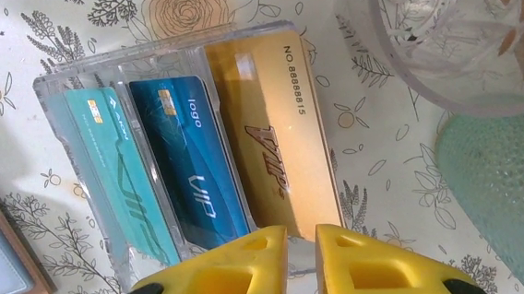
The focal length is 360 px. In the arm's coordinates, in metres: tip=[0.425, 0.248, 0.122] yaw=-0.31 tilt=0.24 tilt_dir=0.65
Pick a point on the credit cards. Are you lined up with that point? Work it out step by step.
Credit cards: at (188, 158)
Spot straight below the gripper: (282, 163)
Offset right in the picture ≈ -0.038 m
Offset up in the picture ≈ -0.002 m
Picture right, in the arm's axes = (cos(yaw), sin(yaw)) = (cos(-0.31), sin(-0.31)) = (0.952, -0.305)
Picture up, in the arm's axes = (-sin(yaw), cos(yaw)) = (0.305, 0.952)
Move = offset right × picture right + offset up × picture up = -0.038 × (0.952, -0.305) + (-0.002) × (0.305, 0.952) = (-0.037, 0.010) m
Goal = tip + move = (0.425, 0.248) + (-0.037, 0.010) = (0.388, 0.258) m
Length of the move = √((-0.037)² + 0.010²) = 0.038 m
Lined up (within 0.02 m)? 0.038 ≥ 0.02, so no
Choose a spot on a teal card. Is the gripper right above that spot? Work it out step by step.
Teal card: at (114, 169)
Spot straight below the gripper: (282, 163)
Offset right in the picture ≈ -0.074 m
Offset up in the picture ≈ -0.010 m
Picture right, in the arm's axes = (cos(yaw), sin(yaw)) = (cos(-0.31), sin(-0.31)) = (0.952, -0.305)
Picture up, in the arm's axes = (-sin(yaw), cos(yaw)) = (0.305, 0.952)
Move = offset right × picture right + offset up × picture up = -0.074 × (0.952, -0.305) + (-0.010) × (0.305, 0.952) = (-0.073, 0.013) m
Goal = tip + move = (0.425, 0.248) + (-0.073, 0.013) = (0.352, 0.261) m
Length of the move = √((-0.073)² + 0.013²) = 0.074 m
Lined up (within 0.02 m)? 0.074 ≥ 0.02, so no
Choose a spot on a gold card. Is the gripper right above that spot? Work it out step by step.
Gold card: at (272, 132)
Spot straight below the gripper: (282, 163)
Offset right in the picture ≈ -0.003 m
Offset up in the picture ≈ 0.013 m
Picture right, in the arm's axes = (cos(yaw), sin(yaw)) = (cos(-0.31), sin(-0.31)) = (0.952, -0.305)
Picture up, in the arm's axes = (-sin(yaw), cos(yaw)) = (0.305, 0.952)
Move = offset right × picture right + offset up × picture up = -0.003 × (0.952, -0.305) + 0.013 × (0.305, 0.952) = (0.001, 0.013) m
Goal = tip + move = (0.425, 0.248) + (0.001, 0.013) = (0.426, 0.261) m
Length of the move = √(0.001² + 0.013²) = 0.013 m
Lined up (within 0.02 m)? 0.013 < 0.02, so yes
